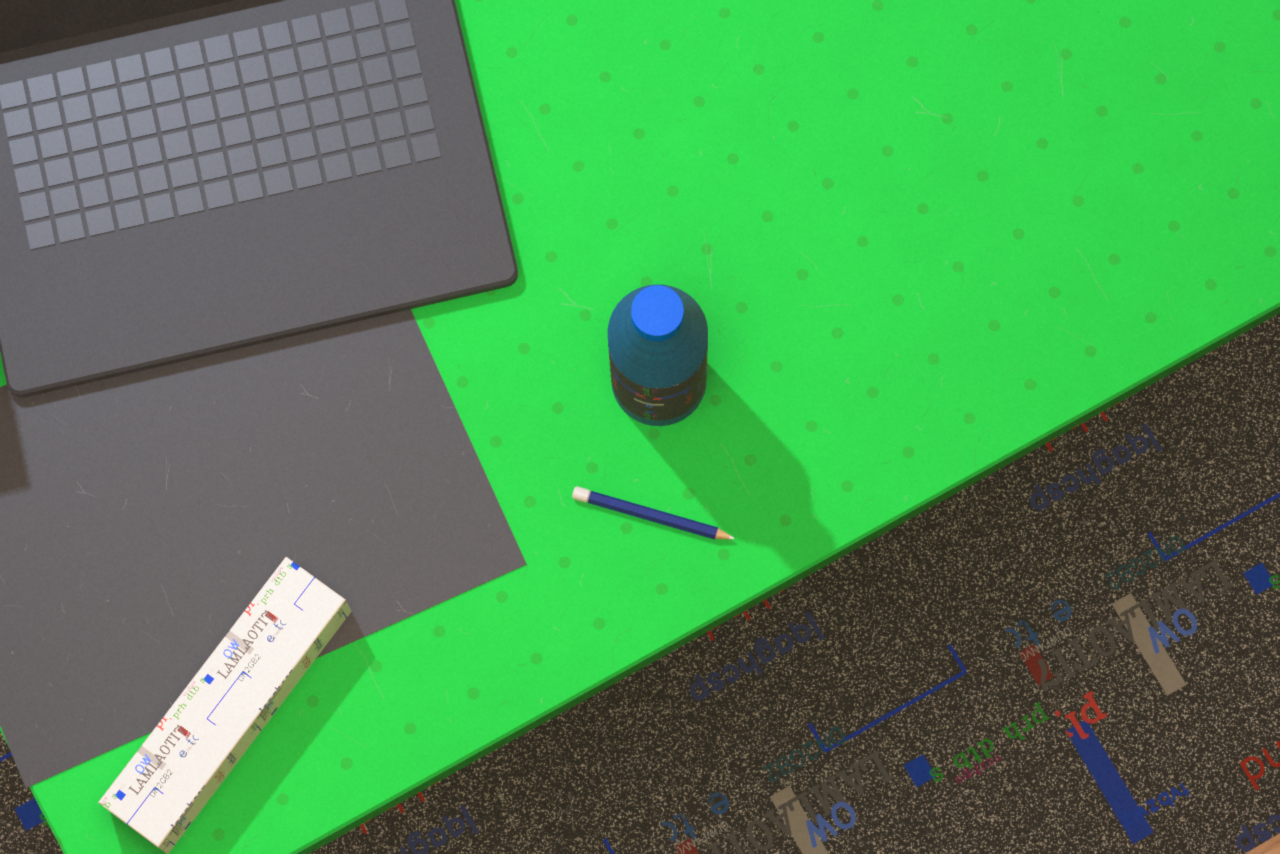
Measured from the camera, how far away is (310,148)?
6.750ft

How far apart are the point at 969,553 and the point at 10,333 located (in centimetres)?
106.0

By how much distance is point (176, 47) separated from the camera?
81.67 inches

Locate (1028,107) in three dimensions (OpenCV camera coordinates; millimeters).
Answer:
(246, -203, 2073)

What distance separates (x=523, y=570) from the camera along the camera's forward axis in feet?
6.583

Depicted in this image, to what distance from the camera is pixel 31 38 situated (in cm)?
206.3

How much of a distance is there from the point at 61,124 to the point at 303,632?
0.369m

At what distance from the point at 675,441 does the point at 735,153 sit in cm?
19.1

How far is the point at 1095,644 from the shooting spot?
2811 millimetres

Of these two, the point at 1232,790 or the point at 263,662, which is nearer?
the point at 263,662

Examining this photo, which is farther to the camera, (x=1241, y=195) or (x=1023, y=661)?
(x=1023, y=661)

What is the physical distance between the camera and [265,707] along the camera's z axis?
195.2 cm

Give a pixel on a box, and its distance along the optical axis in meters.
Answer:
(226, 705), 1.948 meters

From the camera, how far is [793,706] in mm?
2801

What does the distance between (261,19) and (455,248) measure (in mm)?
197

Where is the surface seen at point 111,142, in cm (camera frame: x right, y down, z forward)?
(-33.3, -17.9, 206.0)

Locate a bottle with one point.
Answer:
(658, 354)

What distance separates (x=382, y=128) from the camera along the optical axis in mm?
2060

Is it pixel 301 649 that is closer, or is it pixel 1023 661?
pixel 301 649
